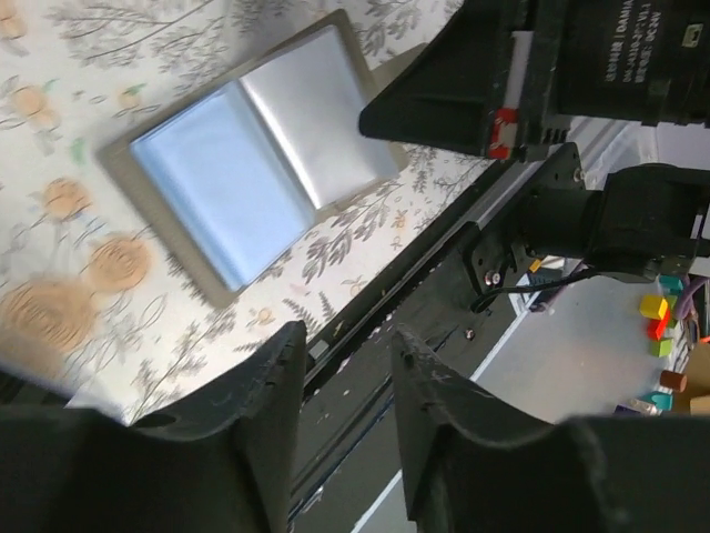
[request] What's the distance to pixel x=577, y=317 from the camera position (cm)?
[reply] Roughly 56.5 centimetres
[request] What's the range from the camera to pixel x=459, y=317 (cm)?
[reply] Roughly 41.8 centimetres
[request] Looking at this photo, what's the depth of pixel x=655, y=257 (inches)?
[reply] Roughly 13.8 inches
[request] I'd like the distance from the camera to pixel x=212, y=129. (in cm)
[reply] Roughly 25.1 centimetres
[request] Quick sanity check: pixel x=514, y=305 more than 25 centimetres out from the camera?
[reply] Yes
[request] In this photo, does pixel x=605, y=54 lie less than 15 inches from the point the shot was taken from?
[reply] Yes
